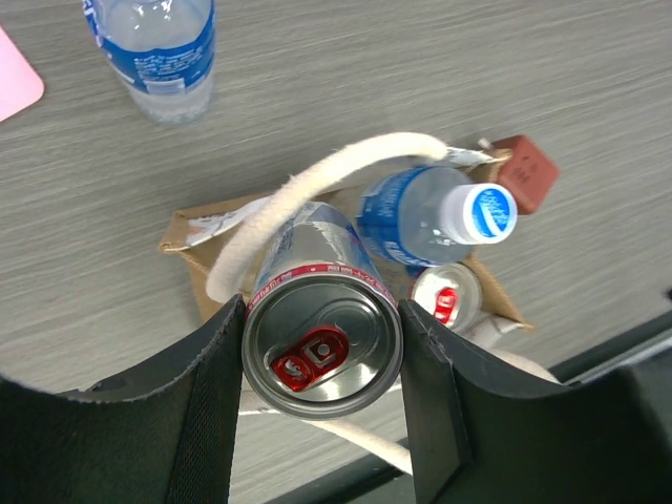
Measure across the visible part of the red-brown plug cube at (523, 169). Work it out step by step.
True size: about 6.8 cm
Edges: (502, 140), (543, 198)
Size in pixels = sqrt((543 - 502)^2 + (198 - 140)^2) = 71 px
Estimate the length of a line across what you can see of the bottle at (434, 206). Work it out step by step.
True size: about 5.7 cm
Edges: (426, 166), (446, 263)
Size in pixels = sqrt((446 - 426)^2 + (263 - 166)^2) = 99 px
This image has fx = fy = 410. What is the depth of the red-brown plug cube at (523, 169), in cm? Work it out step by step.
Depth = focal length * true size / size in pixels = 410 * 6.8 / 71 = 39.3 cm
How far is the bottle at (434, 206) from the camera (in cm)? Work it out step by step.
Depth = focal length * true size / size in pixels = 410 * 5.7 / 99 = 23.6 cm
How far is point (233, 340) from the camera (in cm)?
11.4
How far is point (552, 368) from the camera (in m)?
0.48
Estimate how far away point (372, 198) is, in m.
0.27
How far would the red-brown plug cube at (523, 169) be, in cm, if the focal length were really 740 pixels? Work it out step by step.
Depth = focal length * true size / size in pixels = 740 * 6.8 / 71 = 70.9 cm
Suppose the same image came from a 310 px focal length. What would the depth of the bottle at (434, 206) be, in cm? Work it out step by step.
Depth = focal length * true size / size in pixels = 310 * 5.7 / 99 = 17.8 cm
